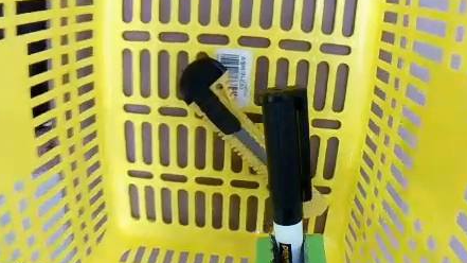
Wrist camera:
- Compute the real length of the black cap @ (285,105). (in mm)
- Best guess, 48 mm.
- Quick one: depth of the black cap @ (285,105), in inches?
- 4.8 in, roughly.
